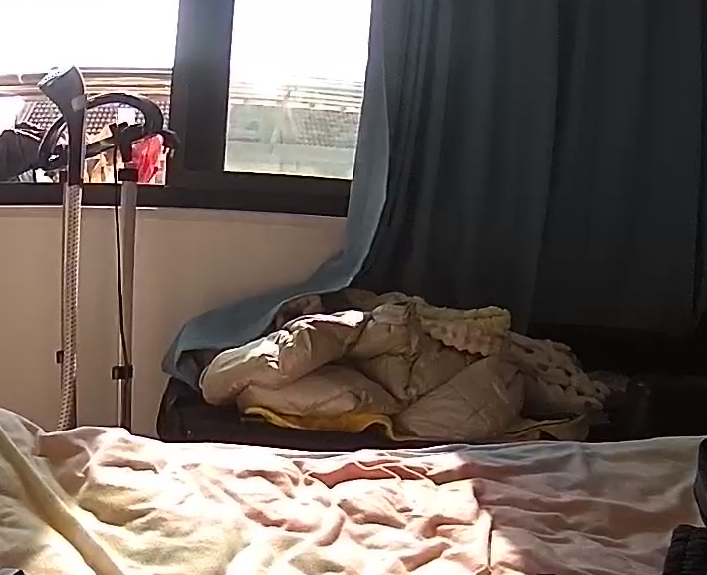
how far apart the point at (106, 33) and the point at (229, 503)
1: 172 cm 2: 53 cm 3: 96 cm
1
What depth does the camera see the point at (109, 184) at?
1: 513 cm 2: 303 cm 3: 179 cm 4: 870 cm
3
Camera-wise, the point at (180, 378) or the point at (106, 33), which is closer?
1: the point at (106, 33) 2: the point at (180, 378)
2
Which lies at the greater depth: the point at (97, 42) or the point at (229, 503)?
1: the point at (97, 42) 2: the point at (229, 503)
1
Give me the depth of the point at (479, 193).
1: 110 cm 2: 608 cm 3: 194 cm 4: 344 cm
3
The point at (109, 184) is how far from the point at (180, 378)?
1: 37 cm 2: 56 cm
2
